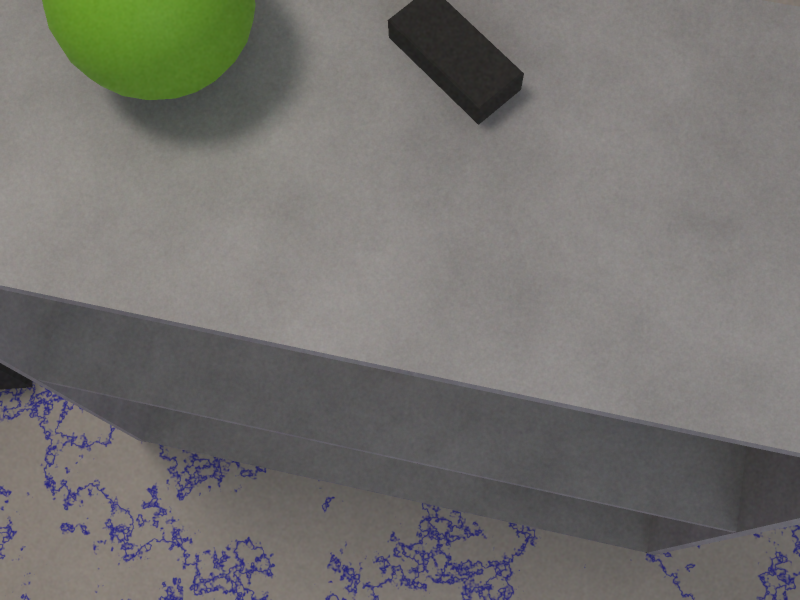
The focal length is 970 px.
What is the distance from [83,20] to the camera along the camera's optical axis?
1.172 feet

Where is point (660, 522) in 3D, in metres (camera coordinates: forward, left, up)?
(0.823, -0.222, -0.189)

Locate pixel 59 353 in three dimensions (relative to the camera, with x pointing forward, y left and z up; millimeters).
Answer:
(653, 230, -36)

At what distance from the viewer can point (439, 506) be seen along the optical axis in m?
0.872

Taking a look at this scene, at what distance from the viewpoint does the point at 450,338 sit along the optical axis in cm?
38.3

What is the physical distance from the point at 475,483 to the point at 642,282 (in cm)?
51.5

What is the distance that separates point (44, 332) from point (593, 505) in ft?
1.616

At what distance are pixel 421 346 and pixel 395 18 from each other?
0.463 ft

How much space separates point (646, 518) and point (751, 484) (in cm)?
27.7

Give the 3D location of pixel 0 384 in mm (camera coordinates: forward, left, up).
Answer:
(900, 372, -79)

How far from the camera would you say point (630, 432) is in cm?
62.7

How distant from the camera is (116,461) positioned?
35.23 inches

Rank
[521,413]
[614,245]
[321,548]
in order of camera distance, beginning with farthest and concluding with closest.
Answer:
[321,548]
[521,413]
[614,245]

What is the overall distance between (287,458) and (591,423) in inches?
13.69

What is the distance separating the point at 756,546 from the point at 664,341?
22.03 inches

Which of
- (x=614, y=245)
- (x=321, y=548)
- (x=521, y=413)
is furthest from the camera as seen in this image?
(x=321, y=548)

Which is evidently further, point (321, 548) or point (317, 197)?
point (321, 548)

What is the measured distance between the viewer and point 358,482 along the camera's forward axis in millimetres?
876

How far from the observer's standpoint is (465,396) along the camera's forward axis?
63.7cm

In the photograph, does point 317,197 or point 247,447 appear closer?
point 317,197

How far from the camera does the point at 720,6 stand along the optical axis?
16.74 inches

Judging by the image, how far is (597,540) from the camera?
855 mm

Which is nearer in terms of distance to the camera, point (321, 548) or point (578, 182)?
point (578, 182)
